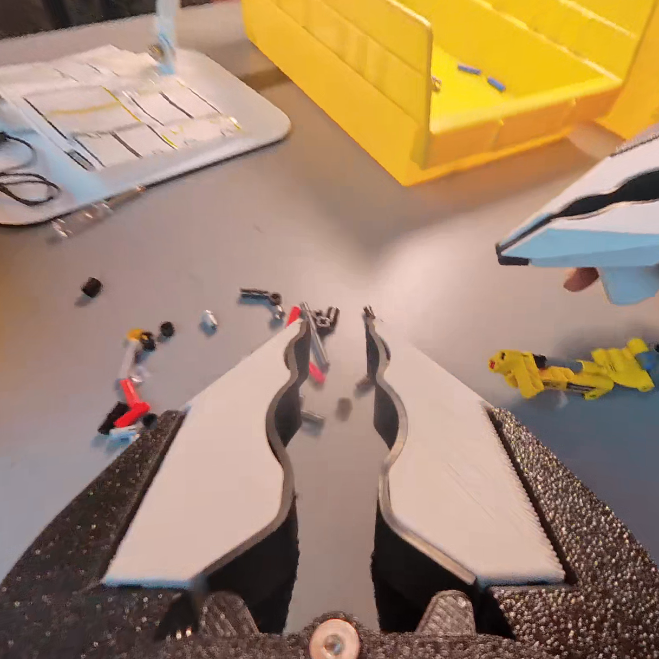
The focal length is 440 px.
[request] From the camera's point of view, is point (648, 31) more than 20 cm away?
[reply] yes
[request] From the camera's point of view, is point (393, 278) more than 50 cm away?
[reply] no
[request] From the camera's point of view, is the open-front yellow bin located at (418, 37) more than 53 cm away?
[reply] no
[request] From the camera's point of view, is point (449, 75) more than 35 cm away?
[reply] yes
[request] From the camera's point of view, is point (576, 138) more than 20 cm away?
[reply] yes
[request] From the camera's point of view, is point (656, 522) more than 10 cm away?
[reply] yes
